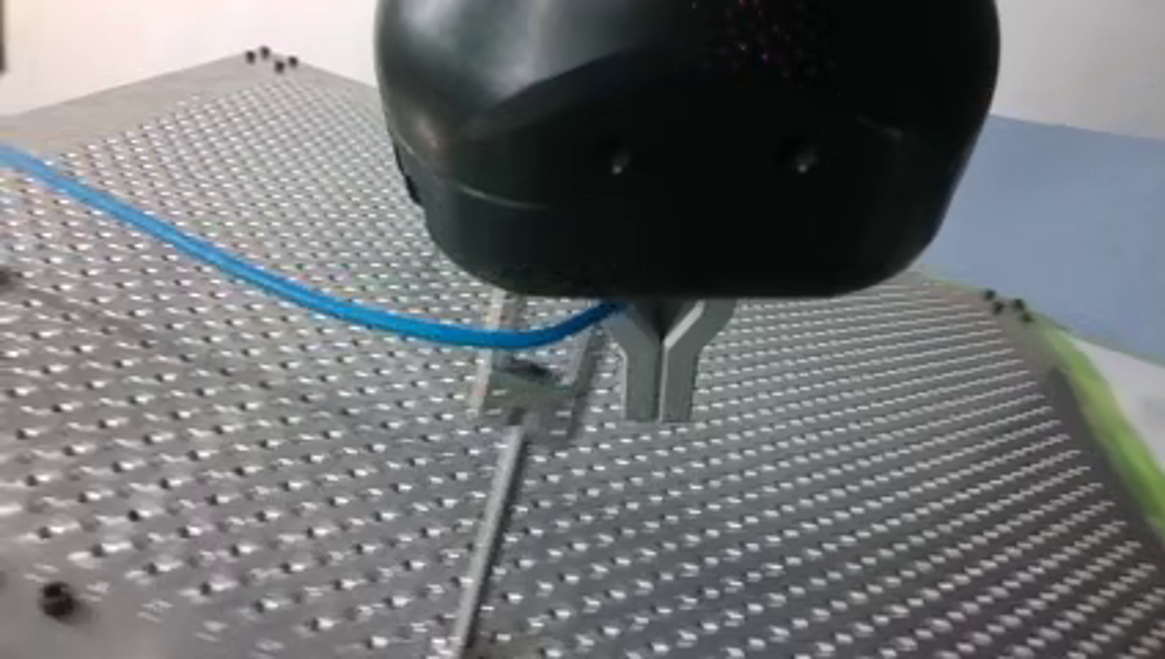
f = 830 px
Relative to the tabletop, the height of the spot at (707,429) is 0.0 centimetres.
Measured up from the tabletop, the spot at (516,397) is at 11.6 centimetres.
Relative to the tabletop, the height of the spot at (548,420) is 11.1 centimetres.
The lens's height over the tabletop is 24.9 centimetres.
